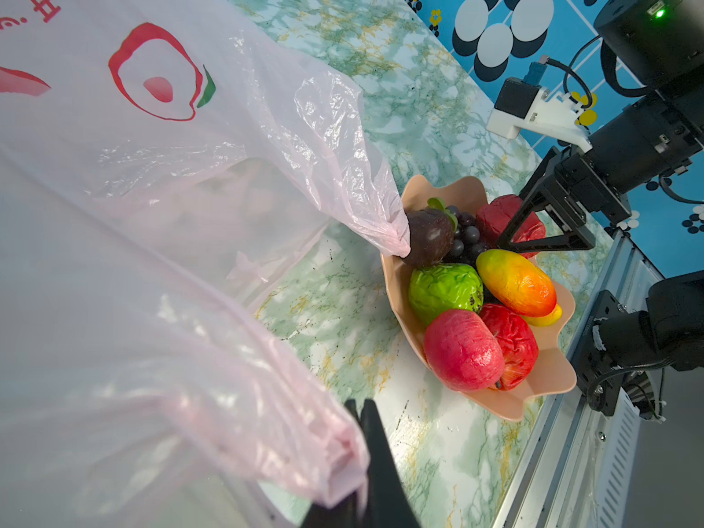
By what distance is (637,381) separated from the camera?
412 millimetres

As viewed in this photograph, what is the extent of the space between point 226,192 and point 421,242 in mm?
203

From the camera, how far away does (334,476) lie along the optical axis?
0.217 feet

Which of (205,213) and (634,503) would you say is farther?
(634,503)

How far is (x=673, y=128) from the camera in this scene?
0.212 m

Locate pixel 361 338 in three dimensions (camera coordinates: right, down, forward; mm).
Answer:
(11, 68, 301)

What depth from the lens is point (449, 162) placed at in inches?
18.76

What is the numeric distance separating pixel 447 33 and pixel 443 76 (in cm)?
18.6

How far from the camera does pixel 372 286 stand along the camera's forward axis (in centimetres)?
32.9

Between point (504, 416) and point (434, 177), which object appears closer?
point (504, 416)

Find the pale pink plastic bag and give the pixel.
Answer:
(100,228)

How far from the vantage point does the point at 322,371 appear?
0.275 m

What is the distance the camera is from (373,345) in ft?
0.996

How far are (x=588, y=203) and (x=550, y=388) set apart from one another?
0.558ft

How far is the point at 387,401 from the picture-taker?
11.33 inches

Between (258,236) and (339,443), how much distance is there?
251 millimetres

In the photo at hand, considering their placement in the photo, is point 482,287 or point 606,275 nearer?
point 482,287

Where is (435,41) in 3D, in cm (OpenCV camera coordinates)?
(18.8, -47.1, 63.7)
